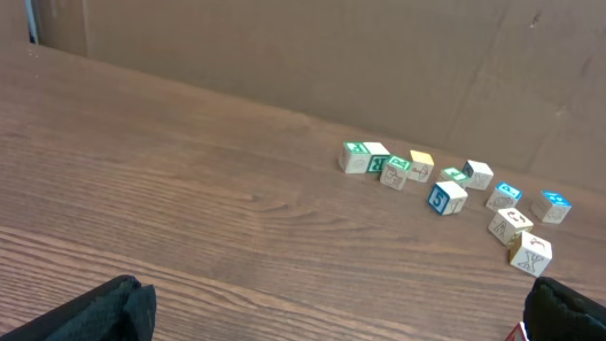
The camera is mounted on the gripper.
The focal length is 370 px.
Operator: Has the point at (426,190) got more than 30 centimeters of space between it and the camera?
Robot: Yes
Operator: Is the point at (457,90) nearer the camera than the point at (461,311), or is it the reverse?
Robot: The point at (461,311)
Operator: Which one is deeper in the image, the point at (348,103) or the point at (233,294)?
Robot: The point at (348,103)
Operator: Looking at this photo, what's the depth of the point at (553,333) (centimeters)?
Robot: 7.3 centimeters
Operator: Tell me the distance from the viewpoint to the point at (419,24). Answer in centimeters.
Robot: 53.5 centimeters
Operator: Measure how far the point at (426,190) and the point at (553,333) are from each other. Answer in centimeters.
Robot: 43.6 centimeters
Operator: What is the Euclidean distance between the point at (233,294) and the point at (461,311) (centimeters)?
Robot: 19.9 centimeters
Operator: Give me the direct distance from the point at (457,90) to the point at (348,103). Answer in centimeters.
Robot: 17.4 centimeters
